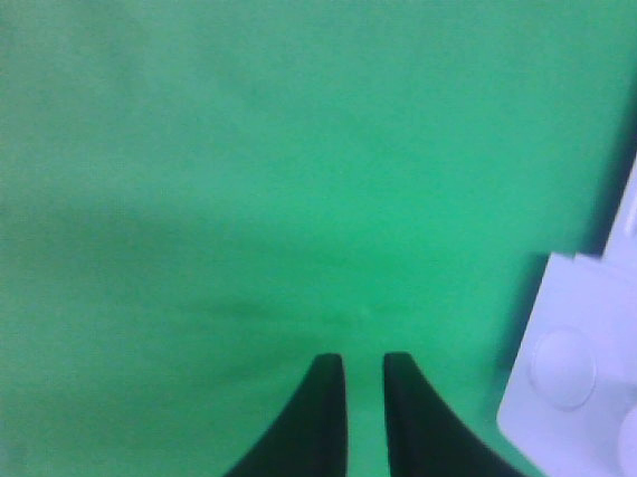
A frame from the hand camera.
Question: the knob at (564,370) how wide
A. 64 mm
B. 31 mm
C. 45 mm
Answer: B. 31 mm

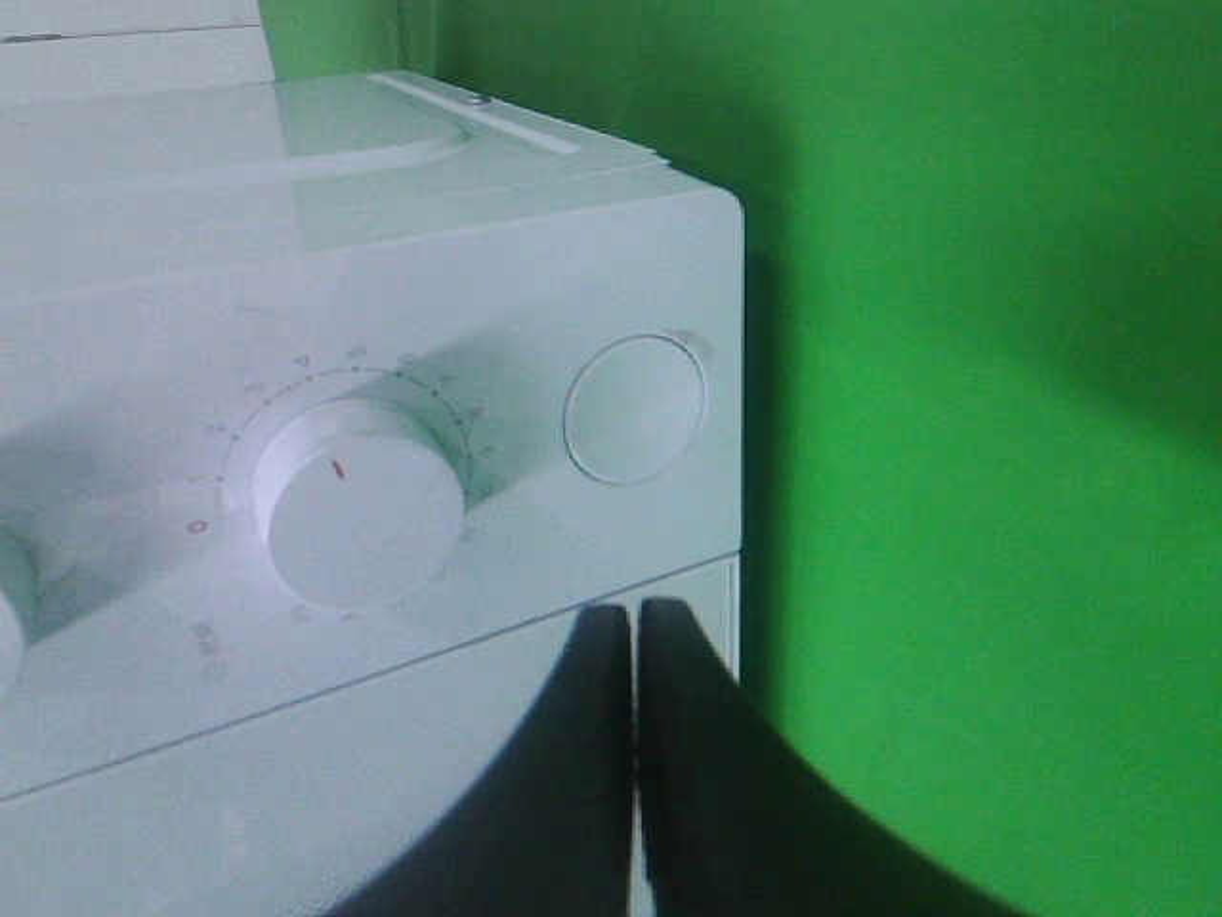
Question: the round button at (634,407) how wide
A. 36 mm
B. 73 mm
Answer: A. 36 mm

